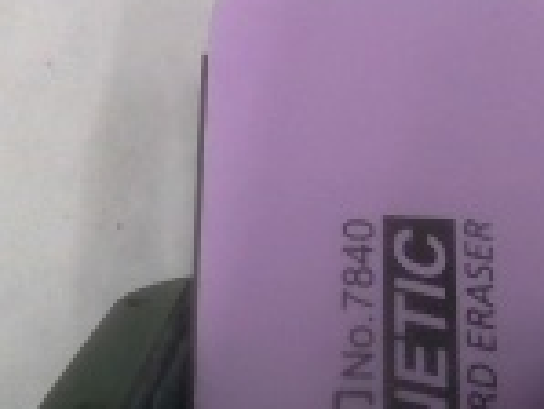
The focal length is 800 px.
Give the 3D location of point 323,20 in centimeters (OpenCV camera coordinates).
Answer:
(0.6, -1.9, 8.6)

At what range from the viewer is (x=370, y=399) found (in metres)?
0.07

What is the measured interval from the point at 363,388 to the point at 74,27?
80mm

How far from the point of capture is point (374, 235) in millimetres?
80

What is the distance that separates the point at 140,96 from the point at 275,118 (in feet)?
0.16

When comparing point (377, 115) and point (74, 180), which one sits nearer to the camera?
point (377, 115)

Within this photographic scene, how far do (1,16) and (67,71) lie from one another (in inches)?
0.53

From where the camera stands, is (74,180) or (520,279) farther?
(74,180)

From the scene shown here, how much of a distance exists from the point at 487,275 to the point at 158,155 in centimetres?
6.0

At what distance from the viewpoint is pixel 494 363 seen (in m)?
0.08

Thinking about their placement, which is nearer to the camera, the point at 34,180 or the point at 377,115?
the point at 377,115

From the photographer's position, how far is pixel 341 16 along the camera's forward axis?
0.09 m

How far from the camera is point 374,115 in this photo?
3.28 inches

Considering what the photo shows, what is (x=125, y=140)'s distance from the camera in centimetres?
12.3

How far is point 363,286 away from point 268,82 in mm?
23

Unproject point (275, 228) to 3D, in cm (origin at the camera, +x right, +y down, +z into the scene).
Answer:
(0.1, 0.3, 8.0)

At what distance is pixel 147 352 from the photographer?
3.04 inches

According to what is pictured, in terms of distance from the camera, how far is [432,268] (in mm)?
79

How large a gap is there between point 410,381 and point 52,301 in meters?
0.06

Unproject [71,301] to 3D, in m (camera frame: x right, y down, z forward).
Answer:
(-0.029, 0.014, 0.115)

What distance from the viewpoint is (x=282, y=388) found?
0.07m
